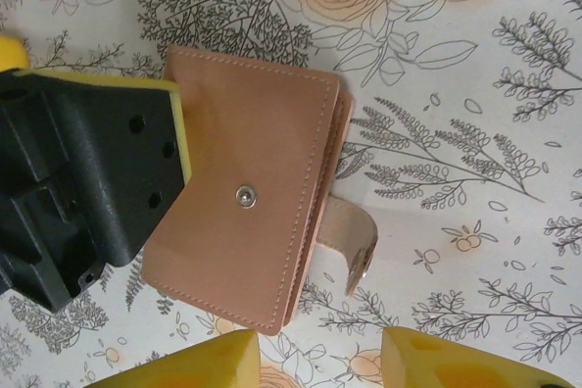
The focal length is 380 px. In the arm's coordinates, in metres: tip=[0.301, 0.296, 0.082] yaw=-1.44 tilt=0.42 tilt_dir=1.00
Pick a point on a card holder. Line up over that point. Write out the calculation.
Card holder: at (250, 192)
Where the gripper would land: (371, 261)
Offset right in the picture ≈ -0.043 m
Offset up in the picture ≈ 0.030 m
Picture right, in the arm's axes = (cos(yaw), sin(yaw)) = (cos(-1.44), sin(-1.44)) = (0.130, -0.991)
Picture up, in the arm's axes = (-sin(yaw), cos(yaw)) = (0.991, 0.130)
Move = offset right * picture right + offset up * picture up = -0.043 * (0.130, -0.991) + 0.030 * (0.991, 0.130) = (0.024, 0.047) m
Target = tip + move = (0.301, 0.296) + (0.024, 0.047) = (0.325, 0.343) m
Length of the move = sqrt(0.024^2 + 0.047^2) = 0.053 m
Lined up before moving (within 0.02 m)? 0.053 >= 0.02, so no
